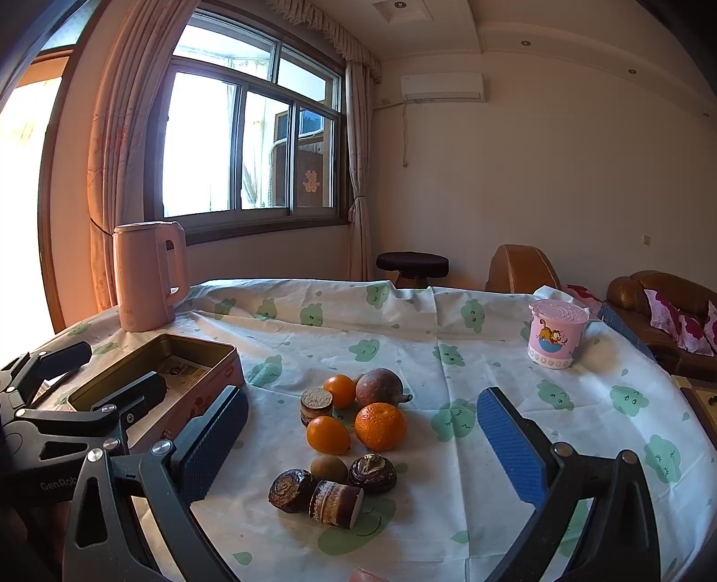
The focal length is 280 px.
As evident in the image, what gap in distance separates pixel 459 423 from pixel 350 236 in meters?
2.37

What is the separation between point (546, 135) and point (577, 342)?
2483 millimetres

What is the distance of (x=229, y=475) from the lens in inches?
6.91

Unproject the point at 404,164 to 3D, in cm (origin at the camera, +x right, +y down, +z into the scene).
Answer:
(43.9, -123.4, 246.0)

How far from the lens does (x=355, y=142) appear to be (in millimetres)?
2200

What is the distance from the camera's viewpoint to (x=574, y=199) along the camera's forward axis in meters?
1.79

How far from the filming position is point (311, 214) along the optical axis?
2172mm

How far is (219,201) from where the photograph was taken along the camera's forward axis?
142.6cm

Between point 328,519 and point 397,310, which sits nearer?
point 328,519

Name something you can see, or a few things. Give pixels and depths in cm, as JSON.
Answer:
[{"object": "purple-brown passion fruit", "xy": [380, 386], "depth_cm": 25.6}, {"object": "small green-brown fruit", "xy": [328, 469], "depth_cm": 17.7}, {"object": "pink cartoon cup", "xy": [557, 334], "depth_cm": 32.0}]

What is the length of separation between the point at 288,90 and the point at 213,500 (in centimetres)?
224.4

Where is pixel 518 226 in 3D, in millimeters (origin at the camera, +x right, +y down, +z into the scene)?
(1413, -594, 2113)

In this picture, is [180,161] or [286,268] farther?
[286,268]

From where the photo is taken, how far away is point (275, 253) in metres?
1.76

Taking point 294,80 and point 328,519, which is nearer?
point 328,519

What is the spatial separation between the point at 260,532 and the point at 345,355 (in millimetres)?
279

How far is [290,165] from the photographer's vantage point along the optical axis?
6.092ft

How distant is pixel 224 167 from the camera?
4.595ft
